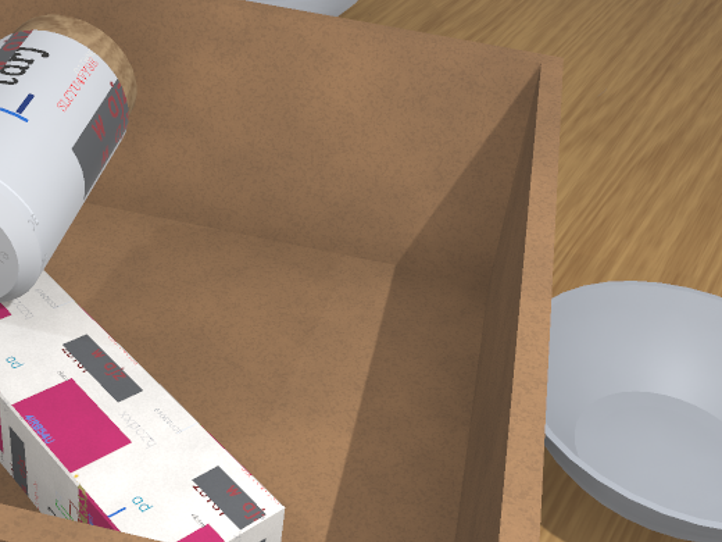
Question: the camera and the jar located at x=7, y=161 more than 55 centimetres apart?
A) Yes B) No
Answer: B

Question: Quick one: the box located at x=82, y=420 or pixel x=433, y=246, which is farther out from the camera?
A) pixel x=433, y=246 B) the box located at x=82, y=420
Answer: A

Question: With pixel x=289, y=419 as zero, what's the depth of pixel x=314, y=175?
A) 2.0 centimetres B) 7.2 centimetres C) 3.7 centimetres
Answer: B

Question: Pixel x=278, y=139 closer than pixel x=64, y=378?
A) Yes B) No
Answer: B

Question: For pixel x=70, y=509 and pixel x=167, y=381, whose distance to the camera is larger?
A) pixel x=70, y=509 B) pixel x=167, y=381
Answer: B

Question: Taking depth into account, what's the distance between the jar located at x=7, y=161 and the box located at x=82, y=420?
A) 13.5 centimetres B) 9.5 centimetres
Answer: B

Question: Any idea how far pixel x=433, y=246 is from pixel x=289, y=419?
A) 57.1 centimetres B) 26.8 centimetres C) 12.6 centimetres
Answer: C

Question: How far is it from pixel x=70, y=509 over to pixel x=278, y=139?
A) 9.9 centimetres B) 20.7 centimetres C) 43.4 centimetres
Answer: B

